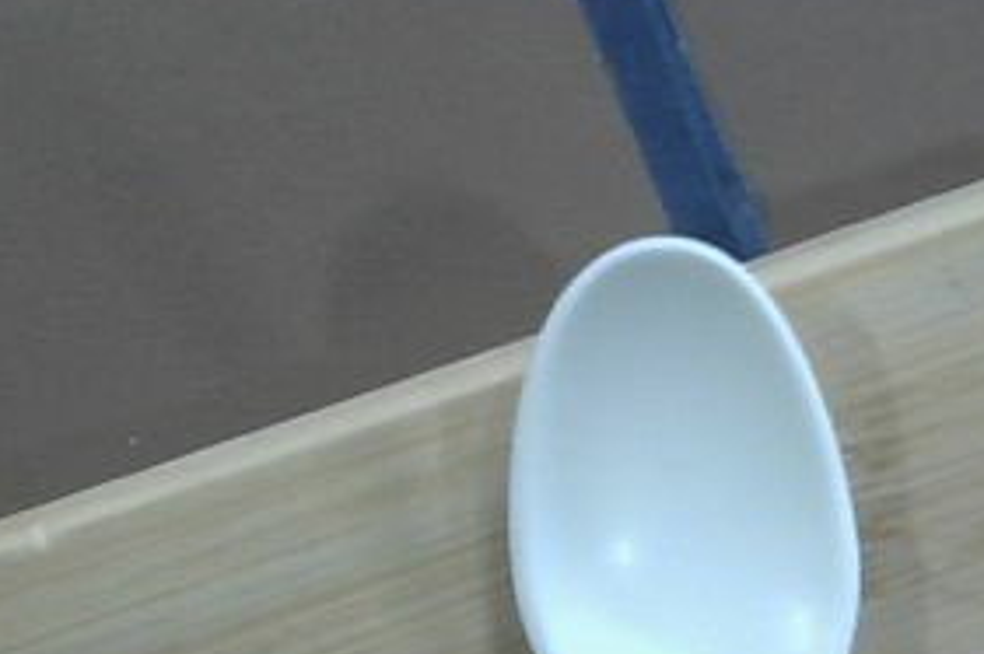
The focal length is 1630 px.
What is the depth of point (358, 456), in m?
0.165
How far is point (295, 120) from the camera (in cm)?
18.3
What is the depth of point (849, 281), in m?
0.169
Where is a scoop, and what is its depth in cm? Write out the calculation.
Position in the image: (681, 522)
Edge pixels: (516, 598), (856, 598)
Apparent size = 856 − 516 = 340 px
Actual size ≈ 3.3 cm
Distance = focal length × actual size ÷ apparent size = 1630 × 3.3 ÷ 340 = 15.8 cm
